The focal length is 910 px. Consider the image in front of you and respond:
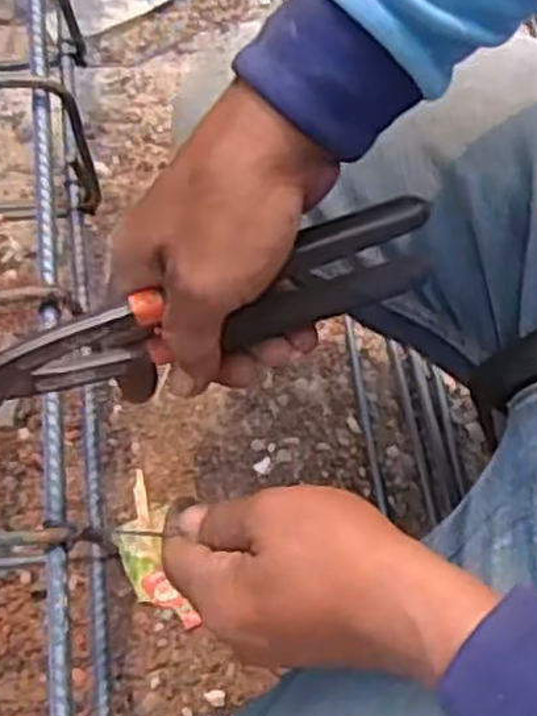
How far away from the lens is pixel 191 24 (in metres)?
0.873

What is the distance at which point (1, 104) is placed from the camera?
0.853 meters

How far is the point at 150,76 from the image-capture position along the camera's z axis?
2.813 feet

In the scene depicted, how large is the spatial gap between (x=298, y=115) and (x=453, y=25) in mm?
66

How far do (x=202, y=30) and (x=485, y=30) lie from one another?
0.587 meters

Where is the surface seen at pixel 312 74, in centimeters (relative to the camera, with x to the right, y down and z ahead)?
(1.6, -9.7, 31.3)

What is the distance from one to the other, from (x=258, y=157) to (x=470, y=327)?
0.607ft

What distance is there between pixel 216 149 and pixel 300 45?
0.046 meters

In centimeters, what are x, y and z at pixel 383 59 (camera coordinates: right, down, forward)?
(4.2, -10.7, 32.5)

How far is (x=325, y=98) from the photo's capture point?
31.9 centimetres

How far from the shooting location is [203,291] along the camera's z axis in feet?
1.081

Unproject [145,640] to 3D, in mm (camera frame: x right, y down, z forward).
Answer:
(-88, 204, 665)

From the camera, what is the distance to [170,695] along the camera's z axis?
64.9 cm

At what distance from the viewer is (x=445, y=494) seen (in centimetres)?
68.9

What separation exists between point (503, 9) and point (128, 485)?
488 millimetres

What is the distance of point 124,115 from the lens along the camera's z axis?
845mm

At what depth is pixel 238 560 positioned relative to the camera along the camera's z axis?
1.200 ft
